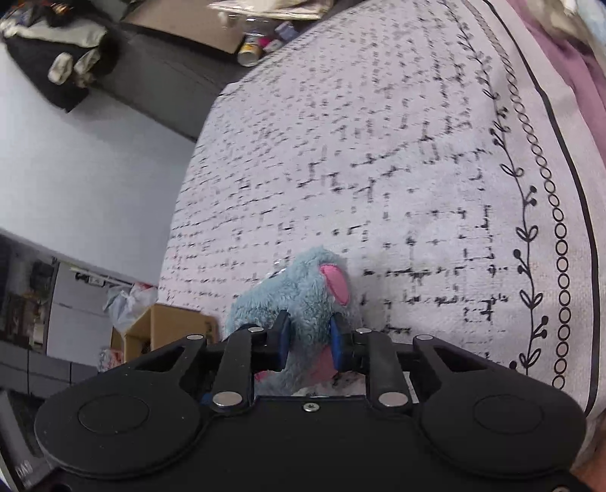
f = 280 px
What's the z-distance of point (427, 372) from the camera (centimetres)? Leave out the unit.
7.1
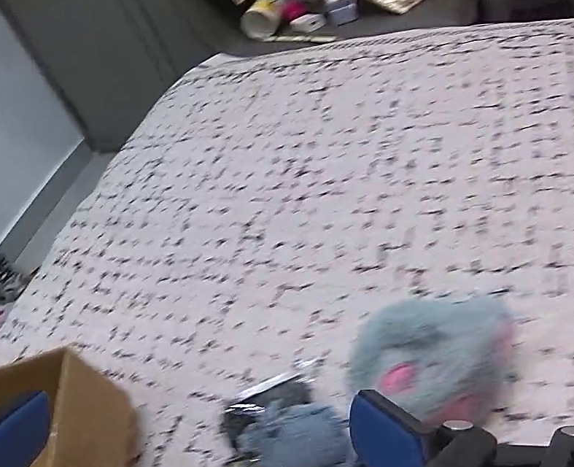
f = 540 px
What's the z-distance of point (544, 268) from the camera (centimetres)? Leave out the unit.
35.1
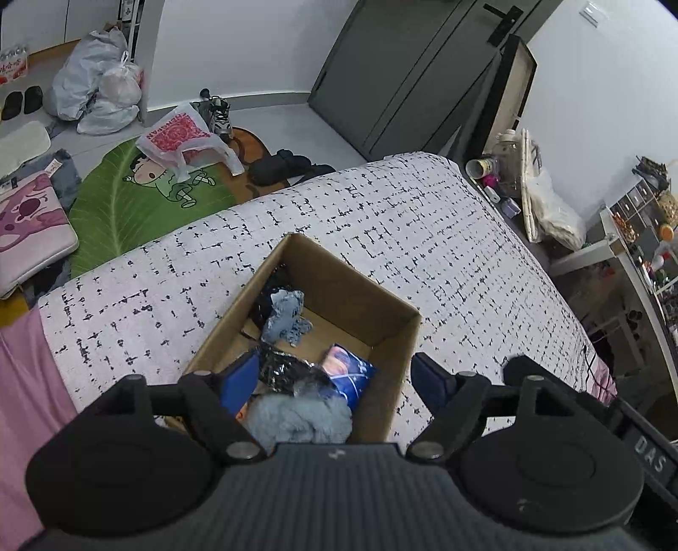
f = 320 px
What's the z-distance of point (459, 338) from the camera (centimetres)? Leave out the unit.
43.1
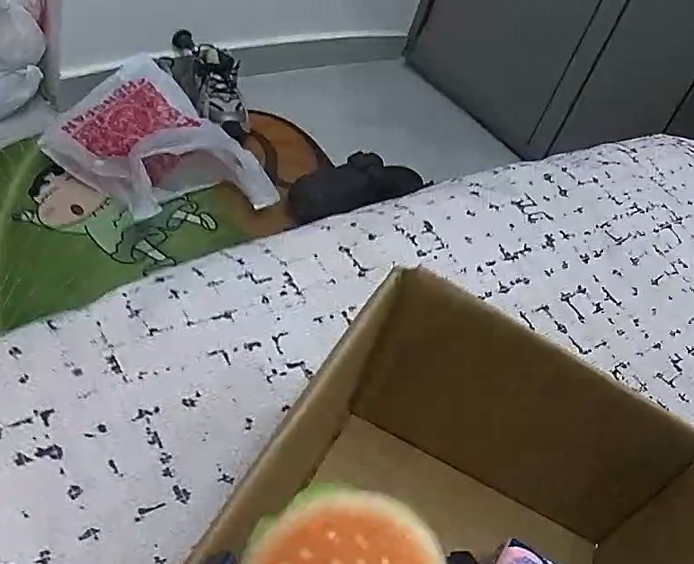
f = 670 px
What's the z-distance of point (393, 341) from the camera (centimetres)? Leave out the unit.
28.2
